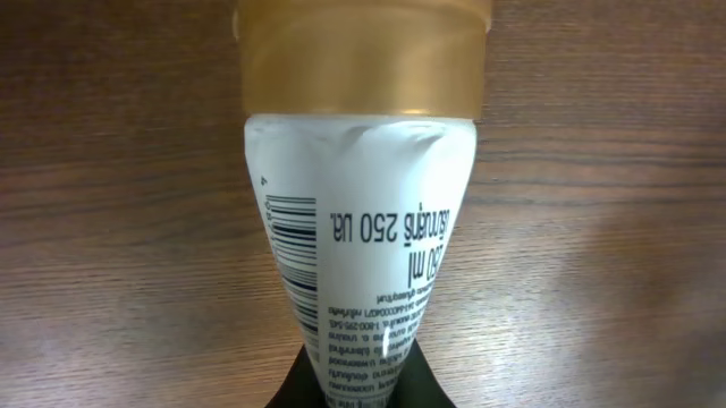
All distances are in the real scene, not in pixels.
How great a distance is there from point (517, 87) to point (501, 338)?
0.128 metres

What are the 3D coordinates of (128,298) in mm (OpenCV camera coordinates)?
(-103, 41, 160)

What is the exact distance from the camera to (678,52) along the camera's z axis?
171 mm

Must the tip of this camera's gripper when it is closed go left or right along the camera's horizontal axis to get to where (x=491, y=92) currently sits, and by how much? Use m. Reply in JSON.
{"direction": "right", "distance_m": 0.057}

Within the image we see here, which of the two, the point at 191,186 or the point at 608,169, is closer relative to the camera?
the point at 191,186

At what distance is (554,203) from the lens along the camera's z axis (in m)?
0.181

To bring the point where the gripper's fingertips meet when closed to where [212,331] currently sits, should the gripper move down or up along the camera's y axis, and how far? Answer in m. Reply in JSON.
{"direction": "down", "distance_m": 0.025}

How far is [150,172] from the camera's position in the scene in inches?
5.86

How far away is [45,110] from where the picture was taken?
5.41 inches

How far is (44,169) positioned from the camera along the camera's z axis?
14.2 cm

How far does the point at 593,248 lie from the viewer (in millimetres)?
191

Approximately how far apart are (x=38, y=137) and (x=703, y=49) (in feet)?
0.956

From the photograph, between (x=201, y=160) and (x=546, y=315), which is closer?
(x=201, y=160)

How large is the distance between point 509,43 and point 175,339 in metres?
0.200

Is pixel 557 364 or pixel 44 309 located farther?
pixel 557 364

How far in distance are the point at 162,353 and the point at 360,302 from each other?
15.2 centimetres

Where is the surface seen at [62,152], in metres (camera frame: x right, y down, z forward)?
(-0.117, -0.021, 0.142)

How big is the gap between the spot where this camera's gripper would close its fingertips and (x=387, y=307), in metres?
0.039

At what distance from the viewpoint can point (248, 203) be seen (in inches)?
6.22

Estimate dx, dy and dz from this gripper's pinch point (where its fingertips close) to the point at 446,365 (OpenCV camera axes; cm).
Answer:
(4.4, 5.1, 9.9)

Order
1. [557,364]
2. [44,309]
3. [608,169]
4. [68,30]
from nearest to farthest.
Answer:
[68,30]
[44,309]
[608,169]
[557,364]

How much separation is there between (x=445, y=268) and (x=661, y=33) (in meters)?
0.147

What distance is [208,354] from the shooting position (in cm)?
17.2

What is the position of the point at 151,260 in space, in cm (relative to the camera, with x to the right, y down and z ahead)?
(-9.2, 2.4, 15.8)

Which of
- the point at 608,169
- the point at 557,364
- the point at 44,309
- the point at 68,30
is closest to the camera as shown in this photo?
the point at 68,30

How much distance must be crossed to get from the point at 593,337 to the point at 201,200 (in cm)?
21.8

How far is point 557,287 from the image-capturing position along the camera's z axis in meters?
0.193
